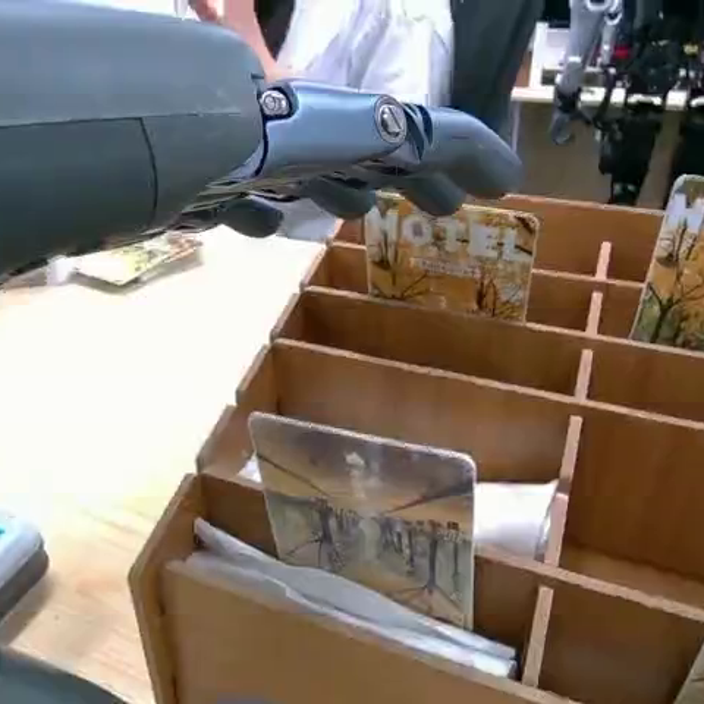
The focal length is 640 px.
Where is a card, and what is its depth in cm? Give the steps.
Pixel: (370, 497)
Edge pixels: (266, 500), (473, 542)
Apparent span = sqrt((473 - 266)^2 + (542 - 500)^2) = 211 px
Physical span: about 5.2 cm
Distance from the camera = focal length * physical span / apparent span = 640 * 5.2 / 211 = 15.8 cm
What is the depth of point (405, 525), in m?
0.145
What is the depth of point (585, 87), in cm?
215.2
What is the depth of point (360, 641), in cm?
14.5
